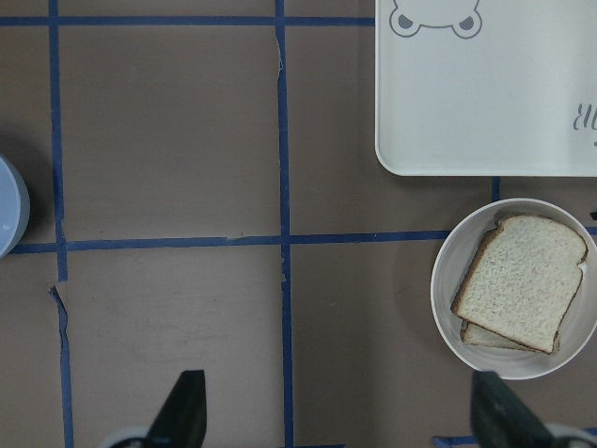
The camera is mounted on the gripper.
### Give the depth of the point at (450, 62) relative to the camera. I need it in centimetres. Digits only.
47.4

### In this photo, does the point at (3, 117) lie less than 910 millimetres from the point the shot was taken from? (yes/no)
Yes

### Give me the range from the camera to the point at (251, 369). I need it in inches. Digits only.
19.6

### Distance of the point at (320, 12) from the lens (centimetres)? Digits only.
46.3

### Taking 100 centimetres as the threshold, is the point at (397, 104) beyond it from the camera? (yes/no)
No

